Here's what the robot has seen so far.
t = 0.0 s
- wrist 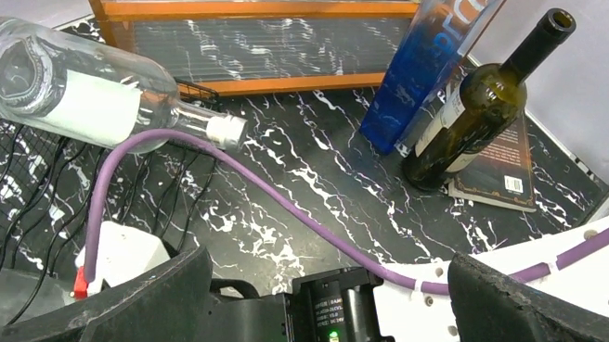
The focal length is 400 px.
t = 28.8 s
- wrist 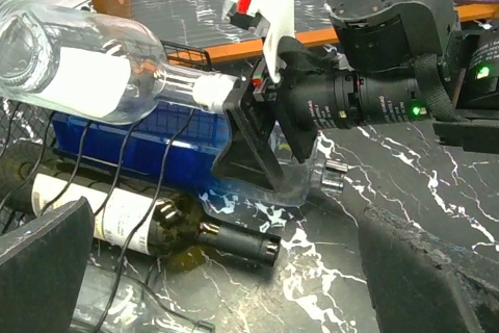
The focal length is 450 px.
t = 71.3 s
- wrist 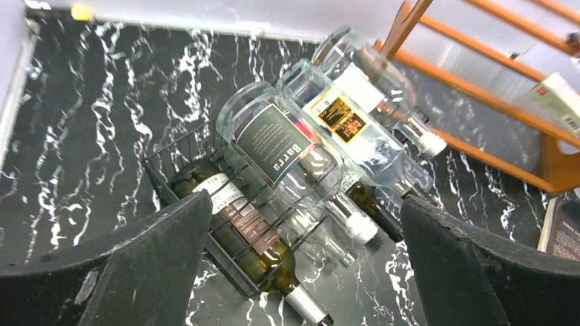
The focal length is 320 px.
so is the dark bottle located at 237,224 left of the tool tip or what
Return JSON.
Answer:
{"answer": true}
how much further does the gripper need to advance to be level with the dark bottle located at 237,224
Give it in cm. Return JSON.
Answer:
{"answer_cm": 11.8}
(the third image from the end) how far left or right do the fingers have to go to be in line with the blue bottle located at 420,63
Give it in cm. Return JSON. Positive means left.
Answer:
{"left_cm": -10.2}
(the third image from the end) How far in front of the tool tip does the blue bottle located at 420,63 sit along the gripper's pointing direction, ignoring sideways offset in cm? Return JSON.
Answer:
{"answer_cm": 33.4}
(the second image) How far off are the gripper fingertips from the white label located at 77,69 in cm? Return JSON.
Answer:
{"answer_cm": 29.0}
